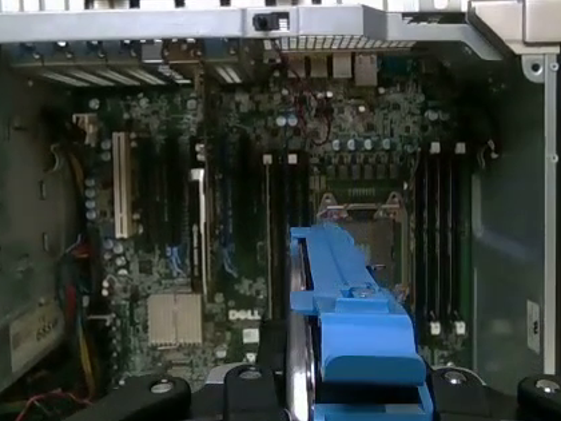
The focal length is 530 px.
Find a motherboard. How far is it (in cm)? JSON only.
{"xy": [205, 167], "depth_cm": 37.6}
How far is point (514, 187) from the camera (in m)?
0.364
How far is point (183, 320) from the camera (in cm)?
44.5
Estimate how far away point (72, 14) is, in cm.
28.5
